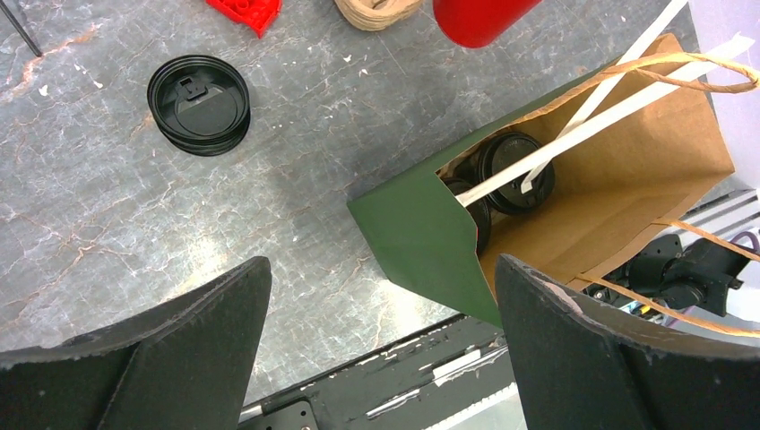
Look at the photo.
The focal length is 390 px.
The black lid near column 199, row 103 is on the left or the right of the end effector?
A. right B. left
B
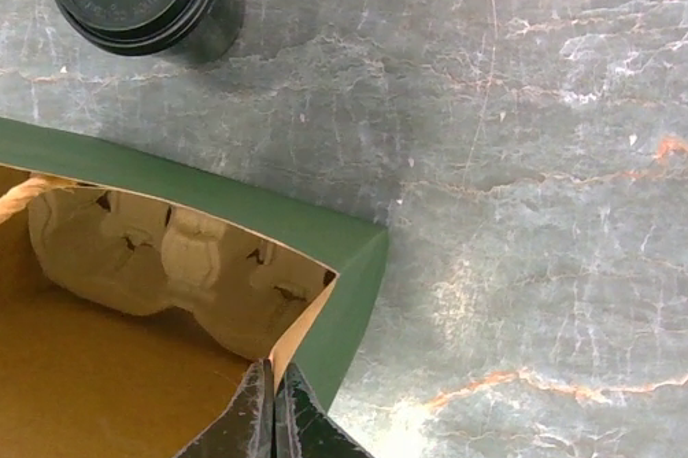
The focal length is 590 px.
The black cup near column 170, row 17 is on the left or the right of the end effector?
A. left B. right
A
